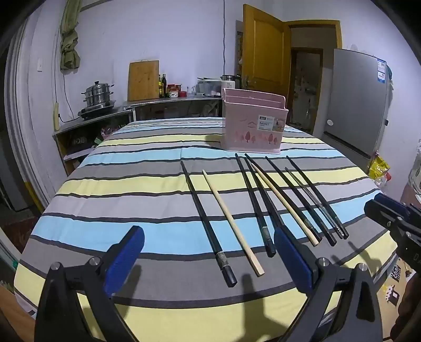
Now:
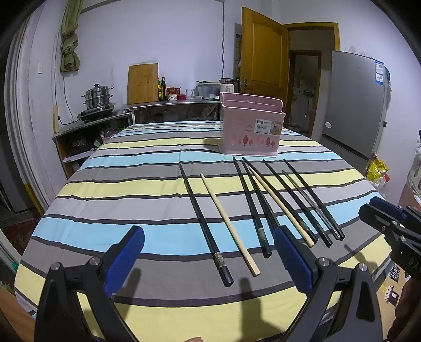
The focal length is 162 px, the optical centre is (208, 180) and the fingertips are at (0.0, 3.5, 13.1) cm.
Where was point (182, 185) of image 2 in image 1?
[184, 182]
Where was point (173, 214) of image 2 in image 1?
[175, 211]
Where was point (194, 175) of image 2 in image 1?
[196, 171]
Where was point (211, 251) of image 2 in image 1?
[214, 251]
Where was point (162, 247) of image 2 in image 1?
[163, 246]
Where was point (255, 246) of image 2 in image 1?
[259, 245]
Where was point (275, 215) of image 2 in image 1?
[279, 212]
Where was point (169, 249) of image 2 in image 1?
[170, 247]
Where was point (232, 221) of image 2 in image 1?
[235, 219]
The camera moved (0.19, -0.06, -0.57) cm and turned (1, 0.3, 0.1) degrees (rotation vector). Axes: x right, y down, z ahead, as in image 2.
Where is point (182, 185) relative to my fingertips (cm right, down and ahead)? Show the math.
In image 1: (184, 182)
Lens distortion: small
With the camera's turn undone = (184, 182) rotated by (-1, -0.3, -0.1) degrees = (183, 185)
Parallax in x = 183 - 182 = 1 px, too small to triangulate
Depth: about 25.8 cm
Right of the camera = (x - centre x) * depth / focal length = (182 - 208) * 25.8 / 162 = -4.1 cm
Down from the camera = (y - centre y) * depth / focal length = (185 - 180) * 25.8 / 162 = 0.8 cm
Offset = (right, down, depth) - fingertips = (-4.1, 0.8, 25.8) - (0.0, 3.5, 13.1) = (-4.1, -2.7, 12.7) cm
Between the fingers? no
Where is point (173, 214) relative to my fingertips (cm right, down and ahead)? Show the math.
In image 1: (175, 211)
Lens distortion: small
With the camera's turn undone = (175, 211) rotated by (-1, -0.3, -0.1) degrees = (174, 214)
Parallax in x = 174 - 173 = 1 px, too small to triangulate
Depth: about 20.5 cm
Right of the camera = (x - centre x) * depth / focal length = (173 - 208) * 20.5 / 162 = -4.4 cm
Down from the camera = (y - centre y) * depth / focal length = (214 - 180) * 20.5 / 162 = 4.3 cm
Offset = (right, down, depth) - fingertips = (-4.4, 4.3, 20.5) - (0.0, 3.5, 13.1) = (-4.4, 0.8, 7.4) cm
Between the fingers? no
